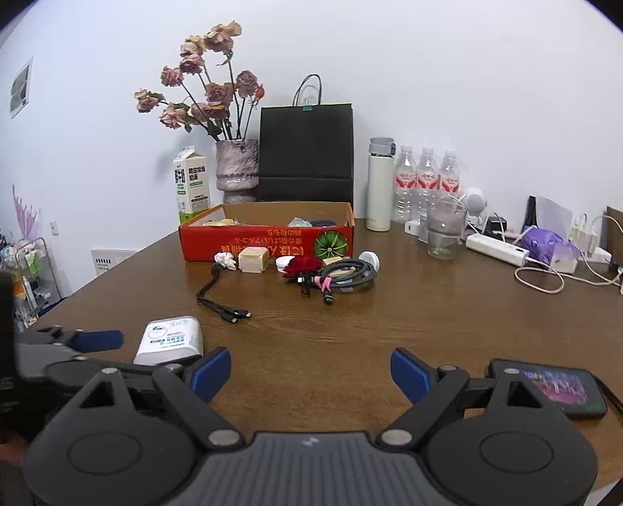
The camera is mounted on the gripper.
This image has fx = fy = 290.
the depth at pixel [294, 163]?
75.0 centimetres
Estimate the distance from the camera to pixel [255, 203].
71.9 centimetres
Say how far pixel [550, 281] is from pixel [120, 224].
146.0 centimetres
Camera distance of pixel [173, 400]?
6.4 centimetres
Not the pixel distance, the real one: how far is pixel [173, 400] from pixel [255, 203]?
68.2 centimetres
